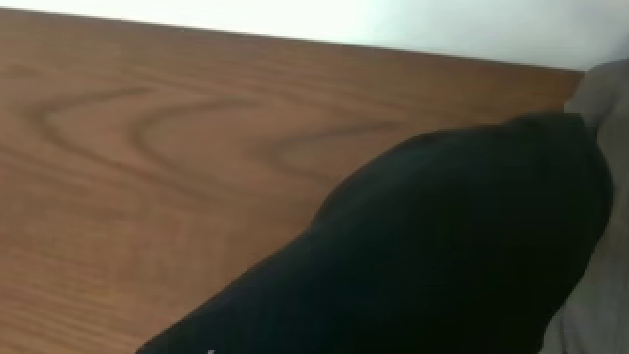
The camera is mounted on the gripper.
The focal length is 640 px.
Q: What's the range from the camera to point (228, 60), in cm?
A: Point (228, 60) sits about 52.7 centimetres away.
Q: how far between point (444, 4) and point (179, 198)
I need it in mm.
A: About 235 millimetres.
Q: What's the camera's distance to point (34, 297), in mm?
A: Close to 448 millimetres.
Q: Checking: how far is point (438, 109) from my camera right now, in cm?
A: Approximately 49.5 centimetres.
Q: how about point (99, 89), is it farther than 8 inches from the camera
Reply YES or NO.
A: YES
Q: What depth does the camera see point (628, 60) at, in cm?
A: 44.3 centimetres or so.
